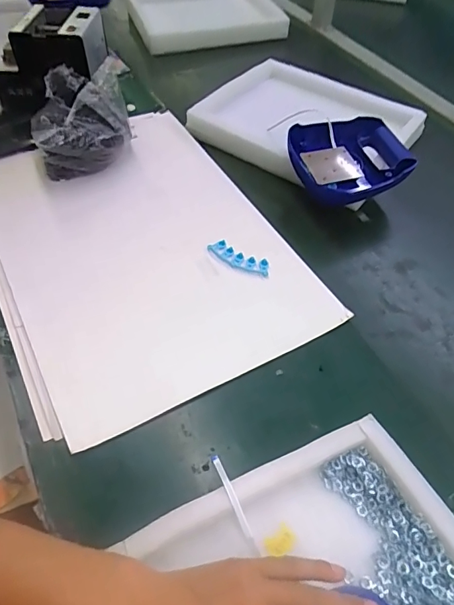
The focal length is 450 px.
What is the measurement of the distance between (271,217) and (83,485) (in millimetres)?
535

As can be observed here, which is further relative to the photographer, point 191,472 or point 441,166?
point 441,166

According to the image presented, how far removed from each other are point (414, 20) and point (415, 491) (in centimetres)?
151.0

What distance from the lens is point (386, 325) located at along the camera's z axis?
593 millimetres

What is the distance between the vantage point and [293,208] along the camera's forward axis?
0.783m

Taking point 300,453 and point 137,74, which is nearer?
point 300,453

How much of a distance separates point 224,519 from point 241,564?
0.241 ft

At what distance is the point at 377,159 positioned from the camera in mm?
755

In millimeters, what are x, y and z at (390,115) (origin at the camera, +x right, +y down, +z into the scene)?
(307, -352, 851)

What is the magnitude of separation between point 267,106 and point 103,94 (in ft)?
1.214

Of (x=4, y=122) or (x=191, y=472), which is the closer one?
(x=191, y=472)

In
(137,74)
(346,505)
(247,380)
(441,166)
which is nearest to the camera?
(346,505)

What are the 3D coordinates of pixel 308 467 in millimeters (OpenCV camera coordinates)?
(79, 160, 438)

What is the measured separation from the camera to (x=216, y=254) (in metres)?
0.657

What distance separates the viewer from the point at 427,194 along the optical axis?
837 mm

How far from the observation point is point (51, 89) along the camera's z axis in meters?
0.685

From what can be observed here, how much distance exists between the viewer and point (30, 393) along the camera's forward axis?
19.75 inches

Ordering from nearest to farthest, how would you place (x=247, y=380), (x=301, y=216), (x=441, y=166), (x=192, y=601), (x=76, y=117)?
(x=192, y=601) < (x=247, y=380) < (x=76, y=117) < (x=301, y=216) < (x=441, y=166)

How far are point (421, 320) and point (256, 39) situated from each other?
33.81 inches

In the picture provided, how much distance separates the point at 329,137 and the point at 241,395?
465 mm

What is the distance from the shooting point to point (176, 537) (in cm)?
39.9

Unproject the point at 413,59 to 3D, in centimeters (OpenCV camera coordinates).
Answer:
(62.0, -80.5, 150.0)

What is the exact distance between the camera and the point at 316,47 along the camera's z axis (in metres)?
1.118
